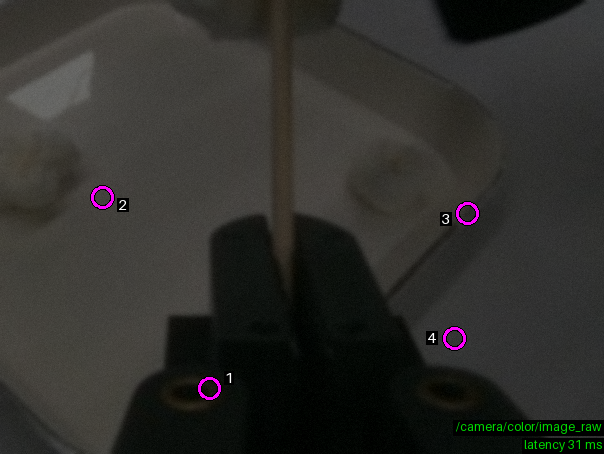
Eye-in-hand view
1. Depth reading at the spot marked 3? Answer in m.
Approximately 0.186 meters.
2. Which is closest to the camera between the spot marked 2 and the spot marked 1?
The spot marked 1.
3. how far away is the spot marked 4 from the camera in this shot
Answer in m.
Approximately 0.183 meters.
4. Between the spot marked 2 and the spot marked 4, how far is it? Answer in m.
Approximately 0.098 meters.
